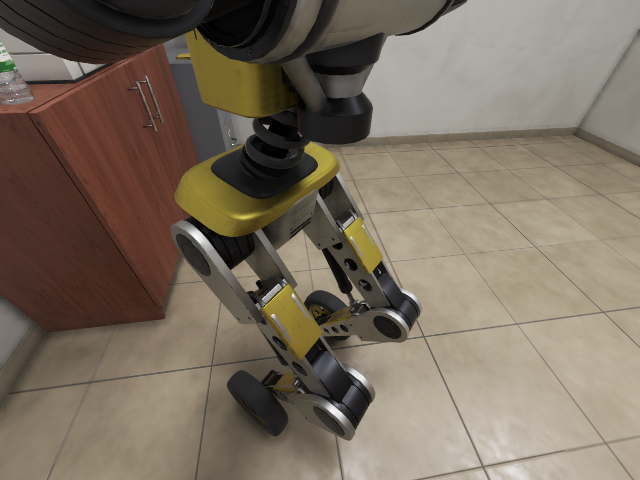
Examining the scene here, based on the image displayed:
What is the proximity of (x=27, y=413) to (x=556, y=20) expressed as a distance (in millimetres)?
3512

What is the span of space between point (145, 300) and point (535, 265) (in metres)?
1.747

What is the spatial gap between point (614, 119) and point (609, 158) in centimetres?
34.1

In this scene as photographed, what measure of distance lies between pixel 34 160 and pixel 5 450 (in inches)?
33.34

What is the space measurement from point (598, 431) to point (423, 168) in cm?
167.6

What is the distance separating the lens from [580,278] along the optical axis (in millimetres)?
1305

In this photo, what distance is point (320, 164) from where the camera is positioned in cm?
50.1

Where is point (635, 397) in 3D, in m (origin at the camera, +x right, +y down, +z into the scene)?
(1.054, 0.526, 0.924)

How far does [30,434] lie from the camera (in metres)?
0.832

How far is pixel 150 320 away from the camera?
3.663 ft

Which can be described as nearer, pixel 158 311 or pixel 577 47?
pixel 158 311

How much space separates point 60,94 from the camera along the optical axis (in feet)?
2.248

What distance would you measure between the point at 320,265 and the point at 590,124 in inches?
113.44

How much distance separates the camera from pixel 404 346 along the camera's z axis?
3.439 feet

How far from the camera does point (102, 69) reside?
0.883 m

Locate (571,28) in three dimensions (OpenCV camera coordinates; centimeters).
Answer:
(182.4, -153.4, 200.7)

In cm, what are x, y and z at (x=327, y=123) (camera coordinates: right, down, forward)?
(0.8, -12.9, 30.7)

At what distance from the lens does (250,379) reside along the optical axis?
0.760 metres

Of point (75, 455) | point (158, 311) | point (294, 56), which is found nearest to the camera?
point (294, 56)

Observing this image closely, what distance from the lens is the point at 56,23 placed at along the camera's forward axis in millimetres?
106

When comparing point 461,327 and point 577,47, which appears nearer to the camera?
point 461,327

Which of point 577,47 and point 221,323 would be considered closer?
point 221,323

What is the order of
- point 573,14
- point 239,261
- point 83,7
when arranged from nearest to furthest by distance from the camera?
point 83,7
point 239,261
point 573,14
